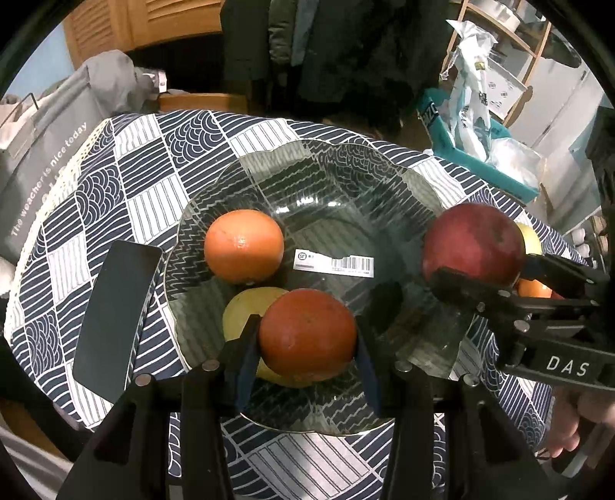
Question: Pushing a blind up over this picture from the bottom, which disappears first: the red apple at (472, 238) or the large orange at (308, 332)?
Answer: the large orange

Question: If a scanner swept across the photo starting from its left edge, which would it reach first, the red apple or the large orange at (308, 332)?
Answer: the large orange

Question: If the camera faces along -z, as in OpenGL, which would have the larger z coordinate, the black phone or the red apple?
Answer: the red apple

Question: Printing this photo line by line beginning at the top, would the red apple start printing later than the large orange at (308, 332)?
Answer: no

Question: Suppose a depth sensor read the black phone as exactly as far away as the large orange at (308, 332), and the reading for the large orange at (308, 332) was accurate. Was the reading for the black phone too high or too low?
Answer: too low

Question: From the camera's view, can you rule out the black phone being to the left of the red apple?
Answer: no

